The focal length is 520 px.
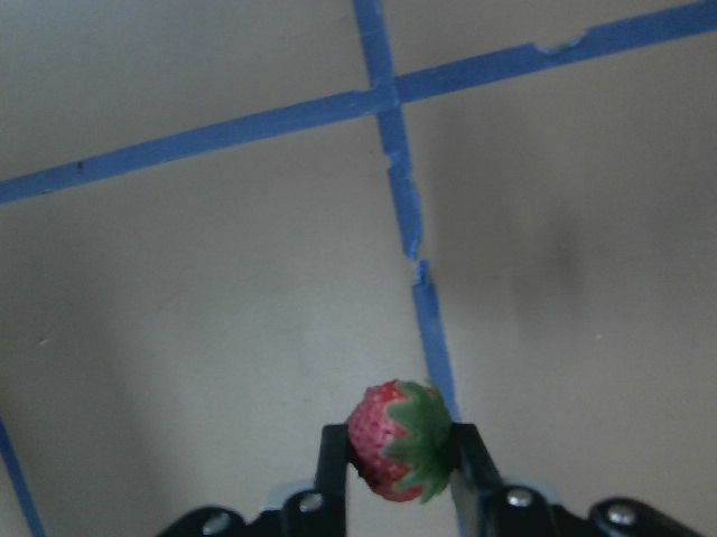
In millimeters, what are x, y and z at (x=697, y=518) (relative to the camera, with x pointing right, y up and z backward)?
(135, -100, -206)

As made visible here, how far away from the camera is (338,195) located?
0.673 ft

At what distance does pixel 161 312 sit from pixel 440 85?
154 millimetres

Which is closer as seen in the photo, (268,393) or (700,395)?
(700,395)

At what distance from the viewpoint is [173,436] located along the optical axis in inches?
9.91

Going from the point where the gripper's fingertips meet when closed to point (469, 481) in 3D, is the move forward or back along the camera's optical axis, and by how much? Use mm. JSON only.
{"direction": "back", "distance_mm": 31}

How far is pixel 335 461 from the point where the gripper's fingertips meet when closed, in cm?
3.3

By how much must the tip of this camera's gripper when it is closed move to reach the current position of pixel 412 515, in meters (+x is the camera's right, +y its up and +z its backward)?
(0.012, -0.053, -0.073)

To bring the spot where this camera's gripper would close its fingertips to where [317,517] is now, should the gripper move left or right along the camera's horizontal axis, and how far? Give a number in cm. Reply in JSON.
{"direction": "left", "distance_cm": 2.1}

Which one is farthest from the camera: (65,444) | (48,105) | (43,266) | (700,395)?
(65,444)

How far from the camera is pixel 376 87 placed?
19.2 centimetres

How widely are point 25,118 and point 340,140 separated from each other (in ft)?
0.47

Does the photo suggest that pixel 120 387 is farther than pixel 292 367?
Yes

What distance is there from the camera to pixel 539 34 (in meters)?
0.18

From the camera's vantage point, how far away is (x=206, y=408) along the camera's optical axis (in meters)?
0.24

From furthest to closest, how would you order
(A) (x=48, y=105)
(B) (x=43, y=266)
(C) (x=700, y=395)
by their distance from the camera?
(B) (x=43, y=266)
(A) (x=48, y=105)
(C) (x=700, y=395)

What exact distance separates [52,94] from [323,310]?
14.8cm

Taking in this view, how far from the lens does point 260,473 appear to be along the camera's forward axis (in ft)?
0.81

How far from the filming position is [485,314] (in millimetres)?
205

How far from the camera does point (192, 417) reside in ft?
0.81

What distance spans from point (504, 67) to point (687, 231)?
8.6 centimetres

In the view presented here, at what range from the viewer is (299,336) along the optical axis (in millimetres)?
224

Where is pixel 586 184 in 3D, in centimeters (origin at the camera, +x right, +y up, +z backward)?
(8.1, 3.1, -18.6)

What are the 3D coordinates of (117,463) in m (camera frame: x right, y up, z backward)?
(-0.124, -0.099, -0.264)

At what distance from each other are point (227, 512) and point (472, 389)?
127 mm

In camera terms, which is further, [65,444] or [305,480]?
[65,444]

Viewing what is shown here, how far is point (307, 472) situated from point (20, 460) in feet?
0.54
